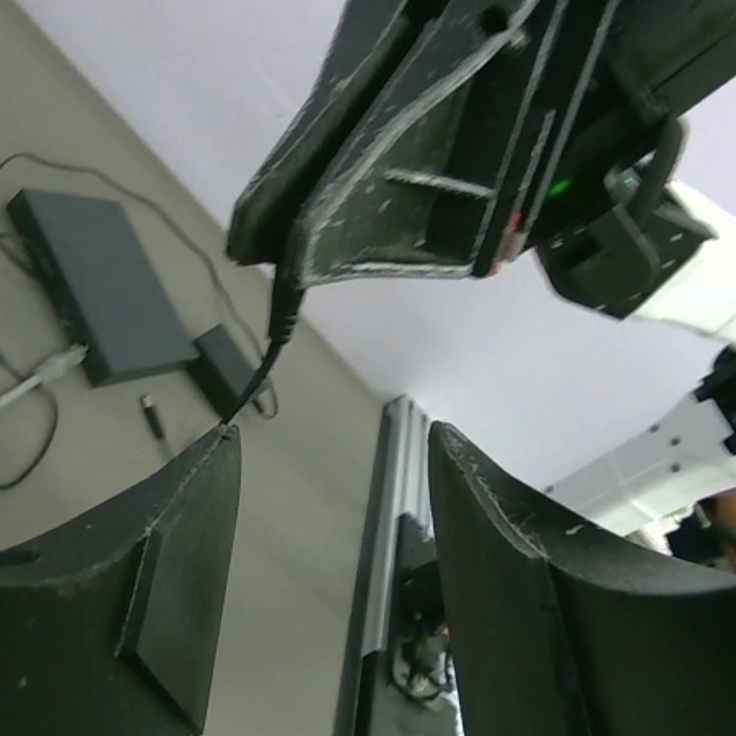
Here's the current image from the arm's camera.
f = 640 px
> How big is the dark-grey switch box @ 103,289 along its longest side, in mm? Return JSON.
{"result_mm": 161}
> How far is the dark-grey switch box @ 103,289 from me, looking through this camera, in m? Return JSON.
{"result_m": 0.487}
